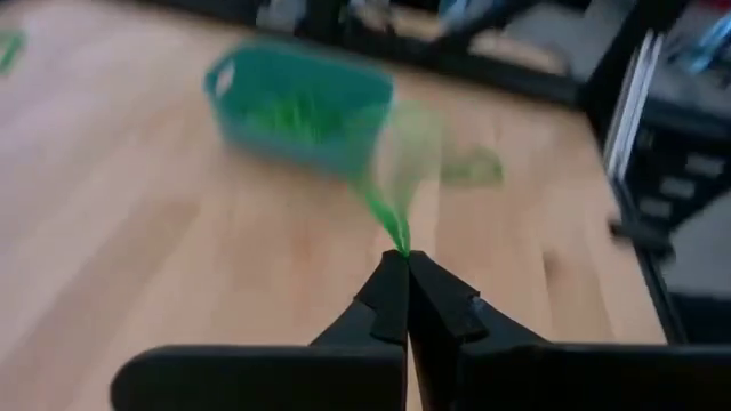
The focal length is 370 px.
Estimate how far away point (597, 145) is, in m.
0.440
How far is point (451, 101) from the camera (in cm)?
45.0
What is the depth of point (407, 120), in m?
0.409
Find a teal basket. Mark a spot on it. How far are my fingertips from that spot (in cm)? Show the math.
Where the fingertips would meet: at (403, 273), depth ≈ 11.0 cm
Teal basket: at (292, 96), depth ≈ 37.7 cm
Forward = object depth - fingertip depth = 37.7 - 11.0 = 26.7 cm
Right of the fingertips ≈ -8.7 cm
Down from the fingertips ≈ -13.4 cm
Straight-line distance = sqrt(forward^2 + right^2 + down^2) = sqrt(26.7^2 + (-8.7)^2 + (-13.4)^2) = 31.1 cm
